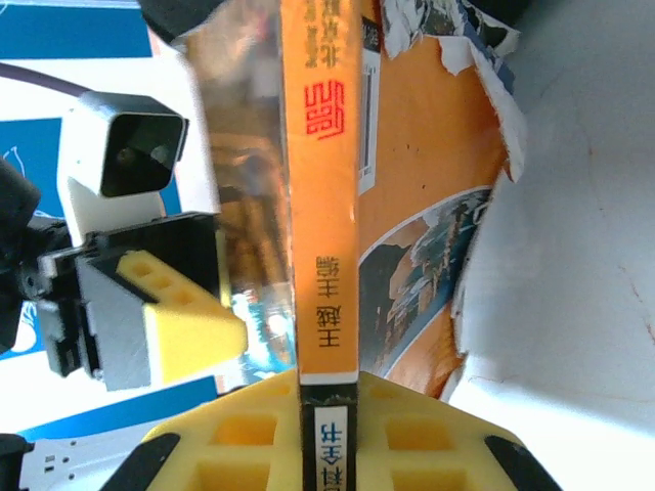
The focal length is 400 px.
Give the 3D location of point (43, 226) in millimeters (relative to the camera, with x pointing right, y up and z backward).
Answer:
(-168, 11, -237)

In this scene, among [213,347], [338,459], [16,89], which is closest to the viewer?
[338,459]

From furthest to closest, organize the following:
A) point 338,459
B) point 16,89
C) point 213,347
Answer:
point 16,89, point 213,347, point 338,459

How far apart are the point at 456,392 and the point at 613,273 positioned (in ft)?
0.485

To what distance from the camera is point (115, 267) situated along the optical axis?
16.2 centimetres

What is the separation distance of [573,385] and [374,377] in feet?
0.489

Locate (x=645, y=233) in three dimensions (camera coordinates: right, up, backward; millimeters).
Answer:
(116, 4, -144)

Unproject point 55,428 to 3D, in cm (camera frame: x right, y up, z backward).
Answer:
(-44.7, -30.2, -65.9)

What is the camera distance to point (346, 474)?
0.202ft

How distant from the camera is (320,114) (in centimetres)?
4.8

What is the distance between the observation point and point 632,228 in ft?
0.485

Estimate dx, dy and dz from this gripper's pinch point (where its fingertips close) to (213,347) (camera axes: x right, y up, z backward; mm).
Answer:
(-45, -6, -62)

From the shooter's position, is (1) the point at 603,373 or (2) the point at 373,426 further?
(1) the point at 603,373

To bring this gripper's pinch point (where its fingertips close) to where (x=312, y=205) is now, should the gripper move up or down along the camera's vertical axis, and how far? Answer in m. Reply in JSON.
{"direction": "up", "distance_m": 0.039}

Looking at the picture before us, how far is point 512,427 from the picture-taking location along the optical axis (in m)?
0.229

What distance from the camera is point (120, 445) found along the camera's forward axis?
16.97 inches

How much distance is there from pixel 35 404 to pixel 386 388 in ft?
2.544

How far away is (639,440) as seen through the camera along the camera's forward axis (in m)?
0.161

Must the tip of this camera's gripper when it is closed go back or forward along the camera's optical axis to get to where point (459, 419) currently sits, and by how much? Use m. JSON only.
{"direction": "back", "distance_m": 0.025}

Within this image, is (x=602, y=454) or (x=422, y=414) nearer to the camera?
(x=422, y=414)

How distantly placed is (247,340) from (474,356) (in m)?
0.155

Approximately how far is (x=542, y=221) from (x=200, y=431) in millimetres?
174

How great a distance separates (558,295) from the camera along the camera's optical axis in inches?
7.23

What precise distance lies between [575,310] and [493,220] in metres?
0.059

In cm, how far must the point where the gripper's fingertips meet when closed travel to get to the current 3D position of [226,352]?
7.6

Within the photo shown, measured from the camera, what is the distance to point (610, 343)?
0.164m
